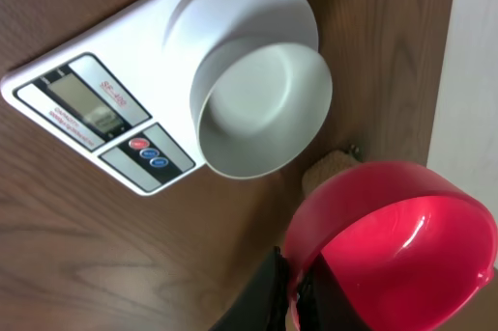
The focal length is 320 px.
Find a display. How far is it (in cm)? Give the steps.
Position in the image: (68, 88)
Edges: (59, 79), (113, 130)
Size in the image = √((113 − 59)² + (130 − 79)²) = 74 px
Real size ≈ 5.1 cm
Distance from the camera = focal length × real size ÷ size in the image = 320 × 5.1 ÷ 74 = 22.1 cm
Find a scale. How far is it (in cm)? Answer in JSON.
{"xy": [117, 90], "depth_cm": 22.5}
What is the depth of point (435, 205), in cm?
10.7
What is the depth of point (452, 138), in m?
0.629
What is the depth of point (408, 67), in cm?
46.7
